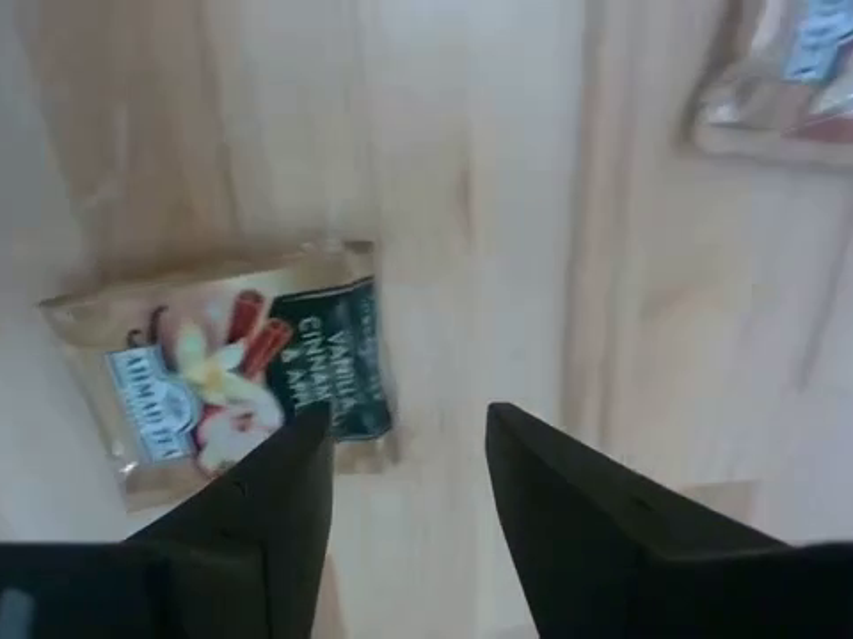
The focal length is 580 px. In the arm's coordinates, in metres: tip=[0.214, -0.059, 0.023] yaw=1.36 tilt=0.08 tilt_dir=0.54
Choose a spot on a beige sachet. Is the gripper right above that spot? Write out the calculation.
Beige sachet: at (221, 377)
Spot straight below the gripper: (390, 336)
Error right in the picture ≈ -0.041 m
Error up in the picture ≈ -0.007 m
Picture right, in the arm's axes = (cos(yaw), sin(yaw)) = (cos(1.36), sin(1.36)) = (0.209, 0.978)
Picture up, in the arm's axes = (-sin(yaw), cos(yaw)) = (-0.978, 0.209)
Move = error right · picture right + error up · picture up = -0.041 · (0.209, 0.978) + (-0.007) · (-0.978, 0.209) = (-0.002, -0.042) m
Goal = tip + move = (0.214, -0.059) + (-0.002, -0.042) = (0.212, -0.101) m
Length of the move = √((-0.002)² + (-0.042)²) = 0.042 m
Lined up (within 0.02 m)? 0.042 ≥ 0.02, so no
